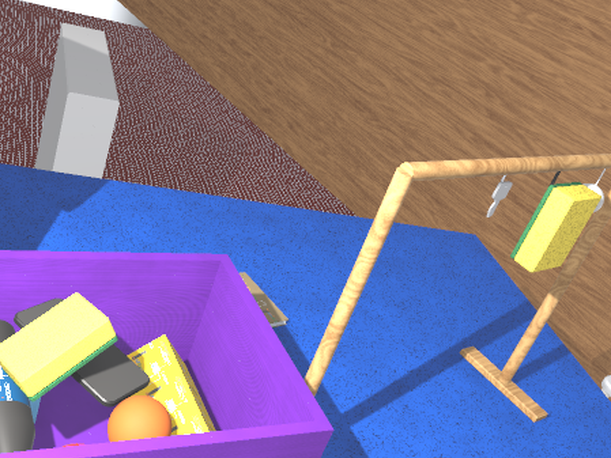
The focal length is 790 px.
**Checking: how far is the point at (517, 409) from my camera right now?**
48.7 inches

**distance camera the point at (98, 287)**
36.7 inches

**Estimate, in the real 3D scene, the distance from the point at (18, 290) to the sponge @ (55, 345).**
5.6 inches

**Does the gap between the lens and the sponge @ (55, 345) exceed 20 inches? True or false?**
True

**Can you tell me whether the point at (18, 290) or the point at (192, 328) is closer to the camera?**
The point at (18, 290)

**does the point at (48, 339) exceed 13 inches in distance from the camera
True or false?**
True

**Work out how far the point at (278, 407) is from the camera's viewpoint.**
34.0 inches

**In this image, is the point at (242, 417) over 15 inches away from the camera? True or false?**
True

